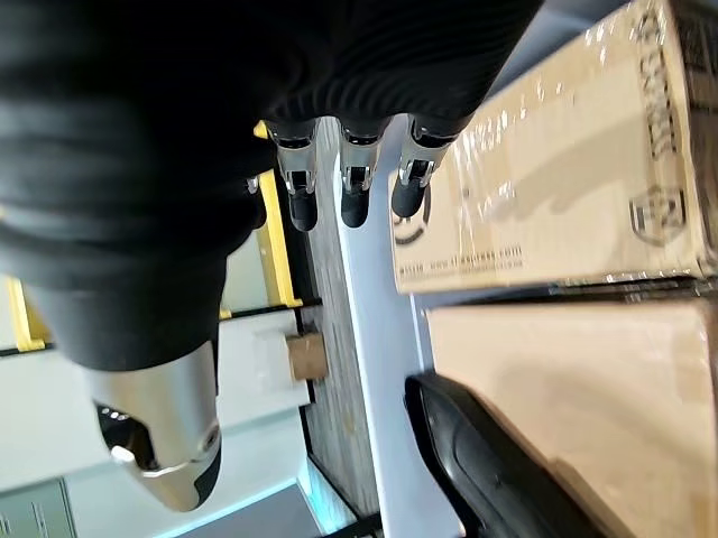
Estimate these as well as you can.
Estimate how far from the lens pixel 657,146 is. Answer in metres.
Its depth is about 0.191 metres.
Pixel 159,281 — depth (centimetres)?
Around 6.8 centimetres.
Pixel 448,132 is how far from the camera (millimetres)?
113 millimetres or so.
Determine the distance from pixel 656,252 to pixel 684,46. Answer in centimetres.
Around 11.0 centimetres, point to point.
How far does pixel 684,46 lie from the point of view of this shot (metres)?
Around 0.182 metres.
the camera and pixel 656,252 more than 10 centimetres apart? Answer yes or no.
yes
